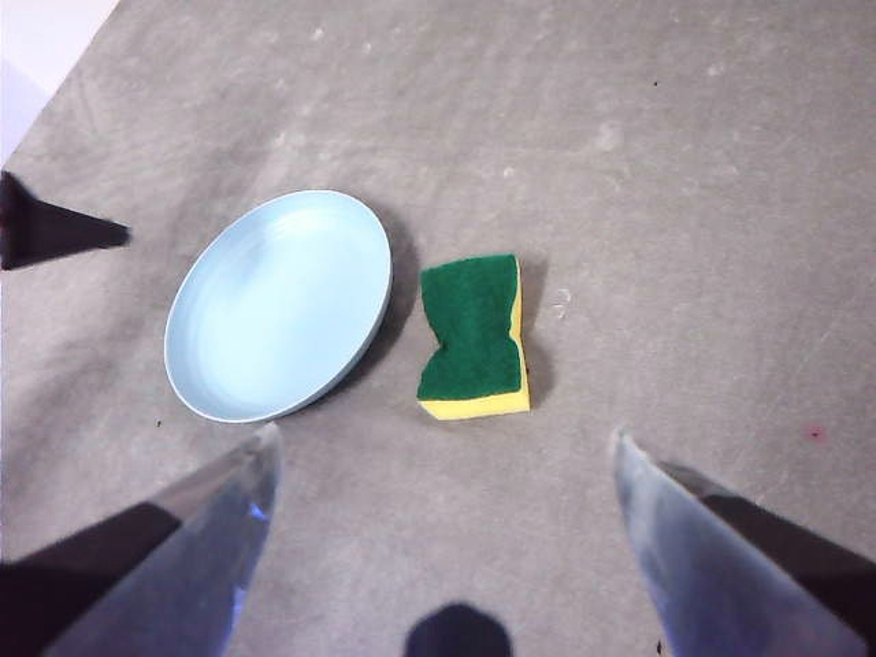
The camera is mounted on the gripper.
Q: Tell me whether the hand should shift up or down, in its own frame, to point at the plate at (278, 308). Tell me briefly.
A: Shift down.
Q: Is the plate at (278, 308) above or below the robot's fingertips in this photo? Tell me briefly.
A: In the photo, the plate at (278, 308) is above the robot's fingertips.
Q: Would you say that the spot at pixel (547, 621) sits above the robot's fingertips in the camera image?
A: No.
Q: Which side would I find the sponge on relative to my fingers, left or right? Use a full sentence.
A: In this image, the sponge sits on the gripper's right.
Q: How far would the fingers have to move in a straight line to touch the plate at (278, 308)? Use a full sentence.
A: The gap between the jaw tips and the plate is about 0.389 m.
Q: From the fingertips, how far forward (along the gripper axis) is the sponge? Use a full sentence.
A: The approach depth from the fingertips to the sponge is about 0.217 m.
